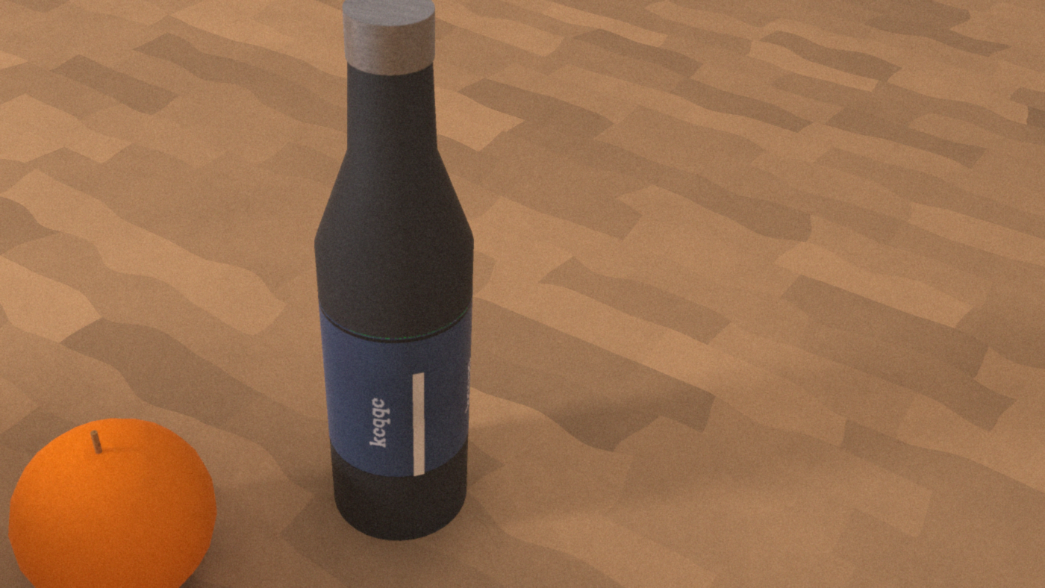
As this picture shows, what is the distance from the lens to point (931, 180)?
73.7 centimetres

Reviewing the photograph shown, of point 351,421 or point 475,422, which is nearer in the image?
point 351,421

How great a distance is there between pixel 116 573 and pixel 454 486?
5.56 inches

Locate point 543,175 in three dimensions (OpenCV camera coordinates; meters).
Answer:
(0.013, -0.078, 0.716)

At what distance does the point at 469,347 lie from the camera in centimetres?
43.8

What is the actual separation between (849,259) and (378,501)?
34.4 centimetres

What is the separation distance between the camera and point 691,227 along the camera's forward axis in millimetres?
677

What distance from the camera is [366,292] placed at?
1.279ft

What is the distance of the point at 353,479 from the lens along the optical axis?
456 mm

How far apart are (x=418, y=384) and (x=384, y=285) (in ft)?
0.164

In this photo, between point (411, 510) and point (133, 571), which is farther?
point (411, 510)

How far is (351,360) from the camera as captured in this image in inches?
16.27

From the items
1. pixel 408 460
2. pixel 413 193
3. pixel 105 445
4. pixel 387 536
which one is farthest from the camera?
pixel 387 536

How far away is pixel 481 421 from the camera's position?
533 mm

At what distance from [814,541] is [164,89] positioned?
55.1cm

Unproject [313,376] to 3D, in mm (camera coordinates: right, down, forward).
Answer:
(-106, 42, 552)

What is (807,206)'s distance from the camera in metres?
0.703
